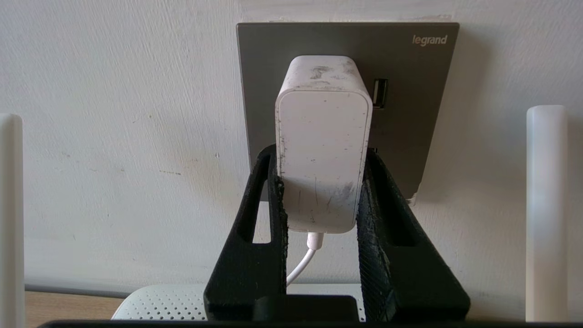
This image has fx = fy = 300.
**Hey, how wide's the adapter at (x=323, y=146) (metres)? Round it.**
0.03 metres

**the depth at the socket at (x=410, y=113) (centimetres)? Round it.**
14 centimetres

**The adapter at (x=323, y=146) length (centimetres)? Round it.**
7 centimetres

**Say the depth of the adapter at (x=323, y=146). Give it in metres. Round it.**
0.10 metres

